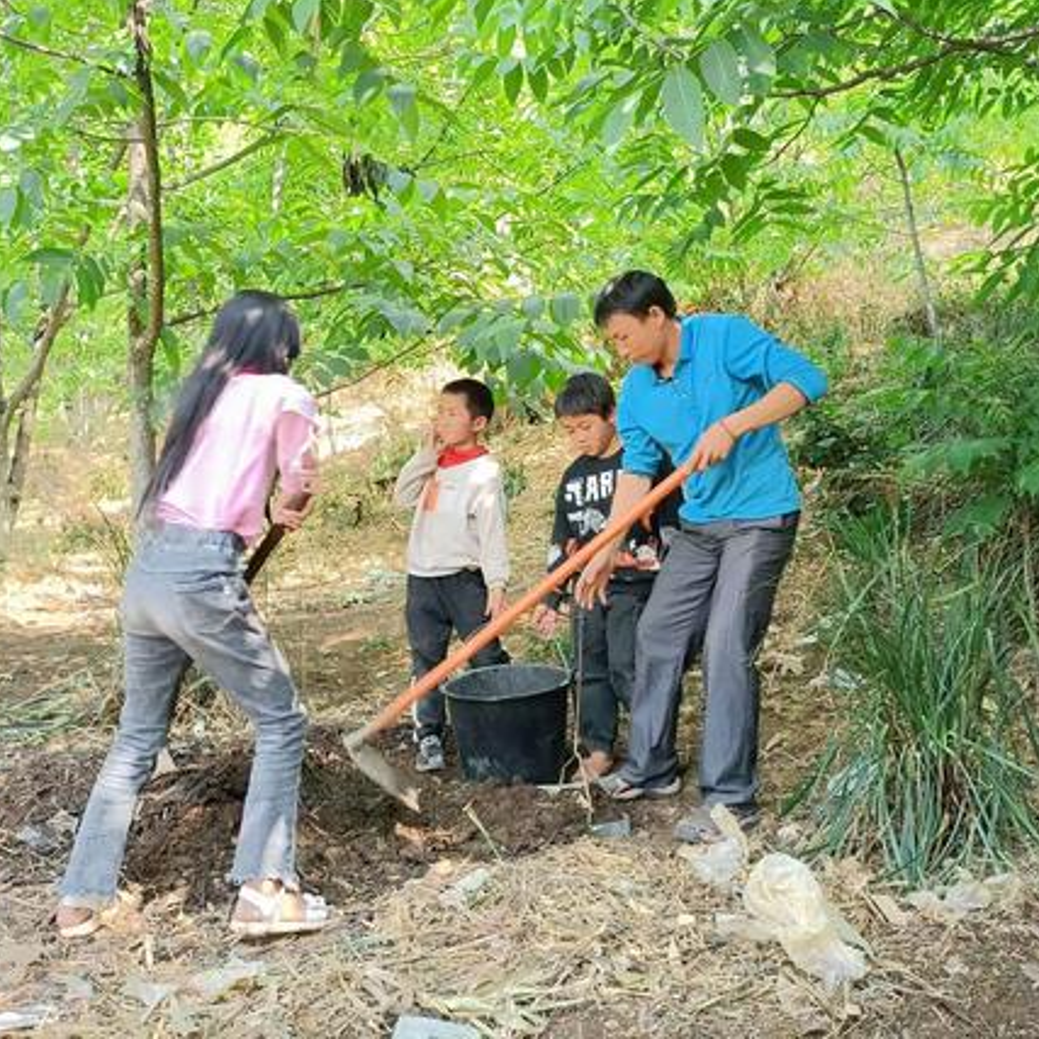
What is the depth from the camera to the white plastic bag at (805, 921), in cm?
280.5
